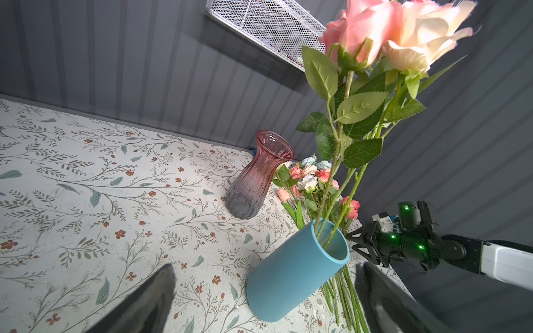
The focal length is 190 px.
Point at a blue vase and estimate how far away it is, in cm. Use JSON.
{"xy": [298, 267], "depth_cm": 28.3}
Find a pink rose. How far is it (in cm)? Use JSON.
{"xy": [371, 19], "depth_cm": 16.9}
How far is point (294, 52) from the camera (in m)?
0.56
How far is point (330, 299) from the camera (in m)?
0.46
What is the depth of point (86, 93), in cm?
50.7
